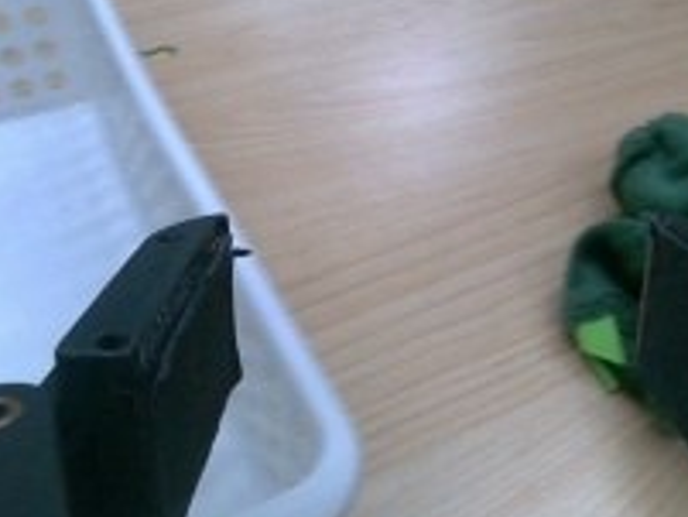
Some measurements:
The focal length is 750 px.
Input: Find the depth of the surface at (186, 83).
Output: That's 0.35 m.
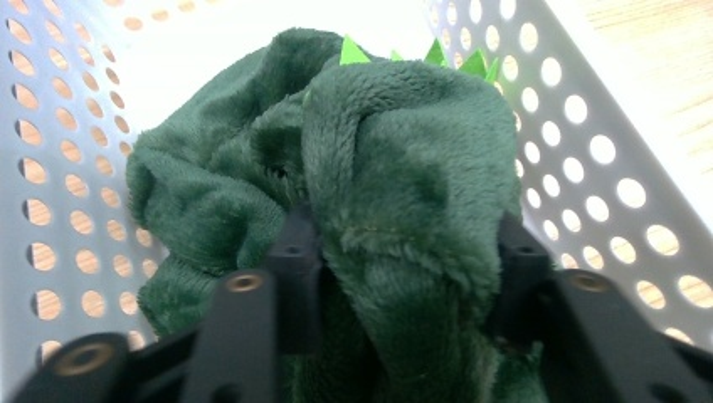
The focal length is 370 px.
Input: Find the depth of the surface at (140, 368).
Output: That's 0.06 m.
